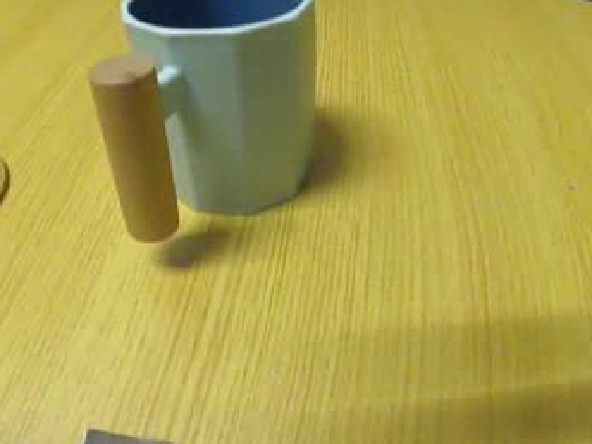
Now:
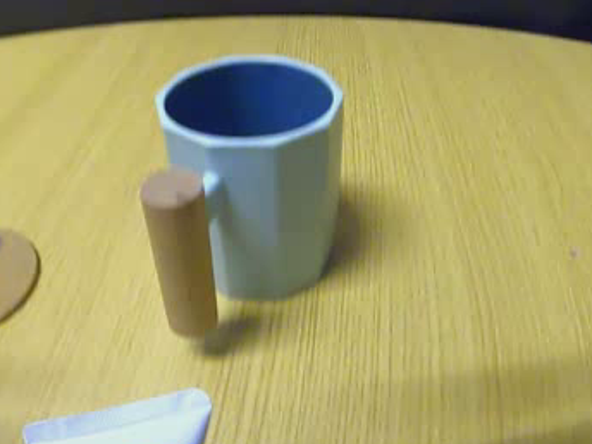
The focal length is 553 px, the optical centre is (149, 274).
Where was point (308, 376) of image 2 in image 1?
[277, 290]
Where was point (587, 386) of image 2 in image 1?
[586, 321]
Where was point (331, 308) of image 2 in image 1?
[306, 225]
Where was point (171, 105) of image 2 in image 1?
[135, 6]
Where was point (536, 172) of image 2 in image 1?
[531, 109]
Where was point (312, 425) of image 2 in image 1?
[278, 342]
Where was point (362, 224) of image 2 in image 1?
[343, 143]
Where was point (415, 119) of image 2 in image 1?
[407, 54]
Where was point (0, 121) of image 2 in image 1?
out of view
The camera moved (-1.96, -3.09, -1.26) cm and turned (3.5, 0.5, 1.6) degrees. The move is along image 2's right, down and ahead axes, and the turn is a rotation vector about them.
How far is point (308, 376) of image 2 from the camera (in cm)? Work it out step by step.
Same point in image 1: (277, 290)
Lens distortion: too large to triangulate
Depth by eye ~ 23.2 cm
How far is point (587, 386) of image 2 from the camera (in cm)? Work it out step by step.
Same point in image 1: (586, 321)
Lens distortion: too large to triangulate
Depth by eye ~ 19.3 cm
